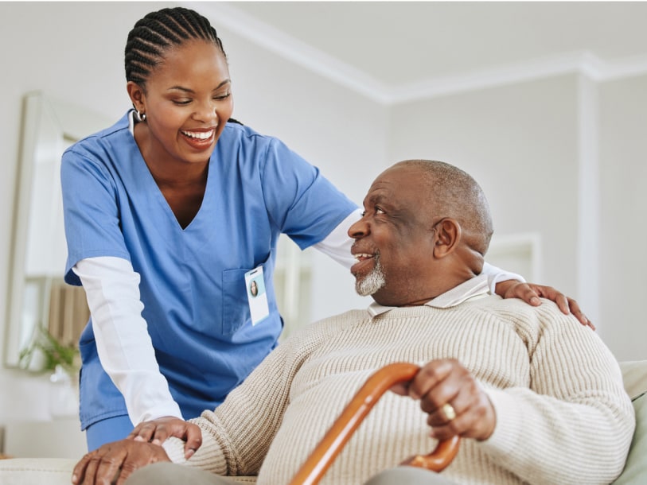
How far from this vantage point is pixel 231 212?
1.94 meters

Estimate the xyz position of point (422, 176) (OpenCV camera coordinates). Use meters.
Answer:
(0.16, -0.11, 1.69)

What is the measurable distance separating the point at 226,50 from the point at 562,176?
1.85m

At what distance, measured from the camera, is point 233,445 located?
1586 mm

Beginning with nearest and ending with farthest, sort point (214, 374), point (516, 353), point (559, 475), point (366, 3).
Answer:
point (559, 475) → point (516, 353) → point (214, 374) → point (366, 3)

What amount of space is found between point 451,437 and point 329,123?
4.49 metres

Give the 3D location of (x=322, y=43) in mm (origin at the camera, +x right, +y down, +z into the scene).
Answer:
(-4, -1025, 5267)

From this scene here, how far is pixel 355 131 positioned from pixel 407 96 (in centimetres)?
45

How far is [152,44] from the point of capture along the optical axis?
1.76 m

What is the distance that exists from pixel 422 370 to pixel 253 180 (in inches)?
38.7

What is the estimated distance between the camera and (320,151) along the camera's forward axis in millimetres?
5334

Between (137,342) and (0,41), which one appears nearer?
(137,342)

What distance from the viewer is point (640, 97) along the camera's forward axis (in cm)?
533

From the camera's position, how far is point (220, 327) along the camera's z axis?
1.96 m

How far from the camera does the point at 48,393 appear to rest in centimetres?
379

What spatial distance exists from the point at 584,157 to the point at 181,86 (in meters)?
3.91

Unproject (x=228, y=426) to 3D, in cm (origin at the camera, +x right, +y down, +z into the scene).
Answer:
(-15, 29, 160)

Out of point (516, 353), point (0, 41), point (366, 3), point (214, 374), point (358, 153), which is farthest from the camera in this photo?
point (358, 153)

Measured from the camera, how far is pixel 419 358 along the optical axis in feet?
4.71

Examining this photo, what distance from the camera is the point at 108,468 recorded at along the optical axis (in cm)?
133

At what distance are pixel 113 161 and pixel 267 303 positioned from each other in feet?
1.36

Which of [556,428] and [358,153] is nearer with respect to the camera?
[556,428]

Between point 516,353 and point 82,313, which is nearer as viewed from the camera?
point 516,353
